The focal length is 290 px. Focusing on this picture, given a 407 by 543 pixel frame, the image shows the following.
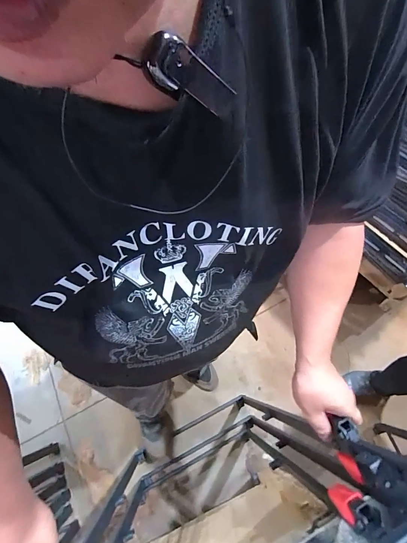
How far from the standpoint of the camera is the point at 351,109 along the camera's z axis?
223 mm

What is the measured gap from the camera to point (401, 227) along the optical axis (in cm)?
115.0

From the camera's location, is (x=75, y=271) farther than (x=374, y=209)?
No

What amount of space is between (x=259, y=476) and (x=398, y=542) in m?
1.035

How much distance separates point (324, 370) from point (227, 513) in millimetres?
761

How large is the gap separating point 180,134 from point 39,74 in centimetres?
9.0

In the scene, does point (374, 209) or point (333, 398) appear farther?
point (333, 398)

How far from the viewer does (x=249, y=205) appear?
241 millimetres

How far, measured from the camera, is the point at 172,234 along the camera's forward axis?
0.849ft

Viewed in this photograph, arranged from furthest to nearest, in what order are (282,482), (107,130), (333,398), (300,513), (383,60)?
(282,482) → (300,513) → (333,398) → (383,60) → (107,130)

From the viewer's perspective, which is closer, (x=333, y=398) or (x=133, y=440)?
(x=333, y=398)

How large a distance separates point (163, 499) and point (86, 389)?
0.532 m

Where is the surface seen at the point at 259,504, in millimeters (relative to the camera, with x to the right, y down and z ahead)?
(181, 751, 943)

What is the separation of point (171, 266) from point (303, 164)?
0.484ft

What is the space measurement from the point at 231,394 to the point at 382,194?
110.9 centimetres

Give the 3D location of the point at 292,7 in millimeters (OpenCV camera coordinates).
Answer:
(54, -161, 178)

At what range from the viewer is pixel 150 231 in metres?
0.252

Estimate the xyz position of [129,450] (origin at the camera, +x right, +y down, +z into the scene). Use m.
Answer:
(-0.303, 0.732, 1.193)

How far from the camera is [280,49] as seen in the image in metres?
0.186

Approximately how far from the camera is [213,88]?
0.167 m

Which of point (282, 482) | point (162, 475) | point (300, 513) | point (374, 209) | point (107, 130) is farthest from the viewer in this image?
point (162, 475)

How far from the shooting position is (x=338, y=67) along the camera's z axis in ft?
0.662

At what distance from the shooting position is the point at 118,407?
1.313m
